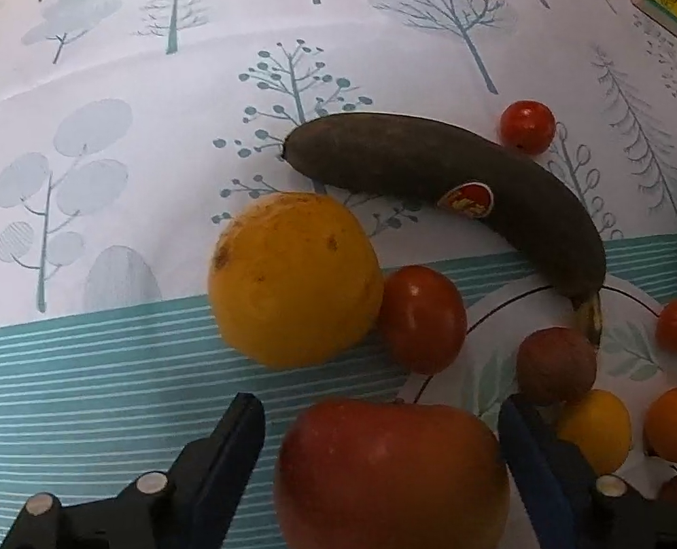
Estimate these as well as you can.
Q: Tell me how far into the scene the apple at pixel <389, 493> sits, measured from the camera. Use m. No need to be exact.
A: 0.08 m
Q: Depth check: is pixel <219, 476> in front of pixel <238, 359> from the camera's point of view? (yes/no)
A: Yes
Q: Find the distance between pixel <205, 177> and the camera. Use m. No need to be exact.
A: 0.17 m
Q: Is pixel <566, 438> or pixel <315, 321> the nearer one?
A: Pixel <315, 321>
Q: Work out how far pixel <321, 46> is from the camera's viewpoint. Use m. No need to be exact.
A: 0.19 m
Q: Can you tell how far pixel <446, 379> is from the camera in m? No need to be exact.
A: 0.15 m
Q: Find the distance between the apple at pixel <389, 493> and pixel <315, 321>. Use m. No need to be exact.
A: 0.05 m
